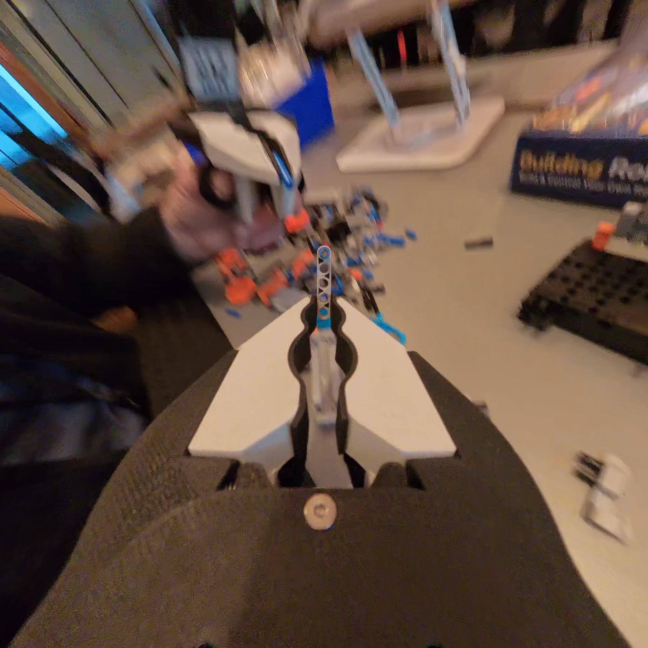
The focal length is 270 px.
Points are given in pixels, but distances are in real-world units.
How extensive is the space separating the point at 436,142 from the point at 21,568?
23.54 inches

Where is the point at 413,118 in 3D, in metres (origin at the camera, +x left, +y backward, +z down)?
(-0.158, -0.476, -0.360)

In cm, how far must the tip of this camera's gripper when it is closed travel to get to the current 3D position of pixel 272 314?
18.0

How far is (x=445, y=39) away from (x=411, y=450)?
1.465 ft

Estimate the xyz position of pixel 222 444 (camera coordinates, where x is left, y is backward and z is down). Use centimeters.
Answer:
(2.4, -6.4, 2.9)

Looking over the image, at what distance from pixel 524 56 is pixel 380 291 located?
1.819 feet

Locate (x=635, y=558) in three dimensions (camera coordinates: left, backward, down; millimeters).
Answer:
(-143, -124, 107)

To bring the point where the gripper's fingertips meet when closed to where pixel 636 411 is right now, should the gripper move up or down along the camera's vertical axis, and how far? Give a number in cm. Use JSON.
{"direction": "down", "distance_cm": 6.5}

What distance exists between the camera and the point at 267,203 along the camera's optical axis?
0.792 feet

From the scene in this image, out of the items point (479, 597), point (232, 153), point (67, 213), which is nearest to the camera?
point (479, 597)

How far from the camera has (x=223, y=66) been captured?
8.59 inches

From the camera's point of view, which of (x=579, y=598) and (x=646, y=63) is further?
(x=646, y=63)

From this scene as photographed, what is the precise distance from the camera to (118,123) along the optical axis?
81.85 inches

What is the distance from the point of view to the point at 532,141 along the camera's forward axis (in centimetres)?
24.5

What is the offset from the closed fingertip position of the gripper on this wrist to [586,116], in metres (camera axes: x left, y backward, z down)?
(-0.218, -0.074, -0.158)

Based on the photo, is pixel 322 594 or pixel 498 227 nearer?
pixel 322 594

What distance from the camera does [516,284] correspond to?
0.750ft

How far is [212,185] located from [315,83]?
51.9cm

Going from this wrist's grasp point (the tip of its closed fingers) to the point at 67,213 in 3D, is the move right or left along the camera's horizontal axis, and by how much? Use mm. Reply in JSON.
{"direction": "left", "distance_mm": 4354}

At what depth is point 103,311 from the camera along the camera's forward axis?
1.278 feet

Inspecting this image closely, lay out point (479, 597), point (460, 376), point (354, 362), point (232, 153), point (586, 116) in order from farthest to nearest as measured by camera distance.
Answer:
1. point (586, 116)
2. point (460, 376)
3. point (232, 153)
4. point (354, 362)
5. point (479, 597)

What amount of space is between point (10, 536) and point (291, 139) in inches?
11.73

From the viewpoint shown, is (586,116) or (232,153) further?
(586,116)

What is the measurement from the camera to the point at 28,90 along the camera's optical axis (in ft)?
10.642

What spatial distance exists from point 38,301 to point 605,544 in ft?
1.583

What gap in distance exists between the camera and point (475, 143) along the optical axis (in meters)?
0.364

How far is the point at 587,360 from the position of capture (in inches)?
7.00
